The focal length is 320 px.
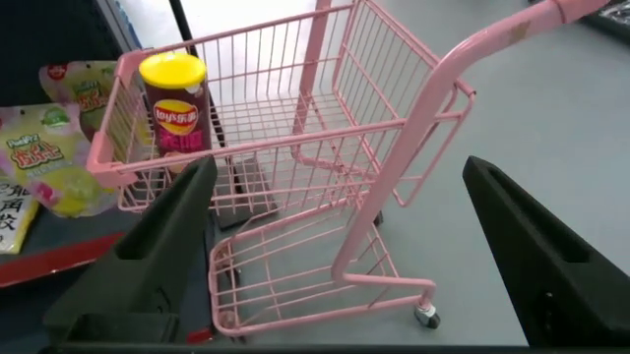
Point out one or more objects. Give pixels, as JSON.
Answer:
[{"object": "cart basket", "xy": [325, 128]}]

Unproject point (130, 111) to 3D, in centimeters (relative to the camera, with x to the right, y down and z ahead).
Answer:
(-29.8, -10.9, 53.7)

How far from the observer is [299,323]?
0.90m

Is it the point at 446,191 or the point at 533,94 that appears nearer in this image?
the point at 446,191

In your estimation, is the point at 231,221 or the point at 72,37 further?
the point at 231,221

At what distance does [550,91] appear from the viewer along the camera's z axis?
1.75 metres

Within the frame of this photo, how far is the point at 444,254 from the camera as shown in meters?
1.09

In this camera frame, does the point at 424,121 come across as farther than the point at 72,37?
No

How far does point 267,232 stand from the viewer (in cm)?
110.8

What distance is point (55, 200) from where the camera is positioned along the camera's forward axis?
1.867ft

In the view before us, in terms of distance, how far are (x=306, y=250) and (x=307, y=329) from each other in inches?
9.46

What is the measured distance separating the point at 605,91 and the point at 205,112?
2221 millimetres

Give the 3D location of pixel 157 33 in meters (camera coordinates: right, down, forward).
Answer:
(-1.046, -0.982, 2.221)

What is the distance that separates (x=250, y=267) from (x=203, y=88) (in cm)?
75.6

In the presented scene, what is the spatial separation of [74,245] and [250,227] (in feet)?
1.96

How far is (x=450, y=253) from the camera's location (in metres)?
1.09

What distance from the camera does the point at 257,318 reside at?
2.953 feet

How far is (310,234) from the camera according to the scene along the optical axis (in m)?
1.11
